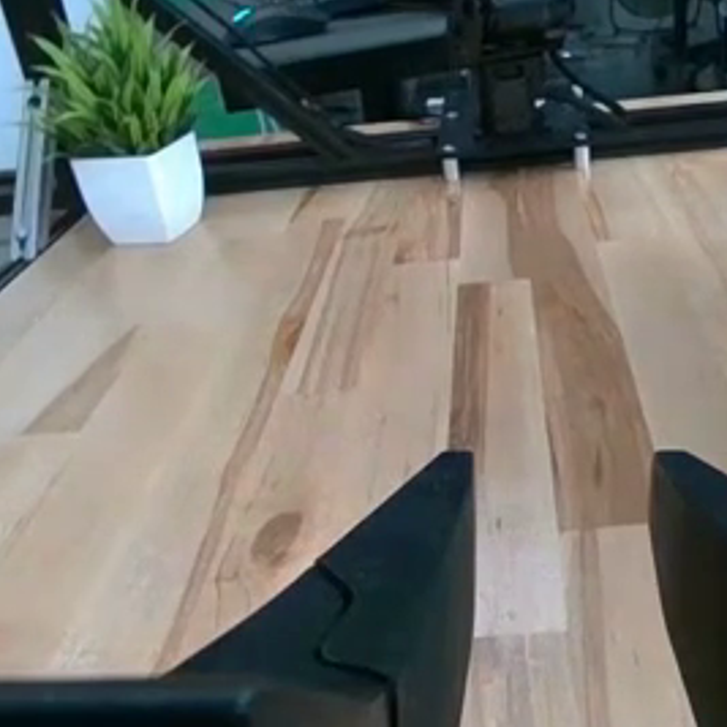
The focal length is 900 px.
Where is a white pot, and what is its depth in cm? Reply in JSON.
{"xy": [137, 189], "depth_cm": 61.8}
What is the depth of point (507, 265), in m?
0.559
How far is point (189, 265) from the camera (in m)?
0.606
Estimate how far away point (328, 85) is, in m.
0.905
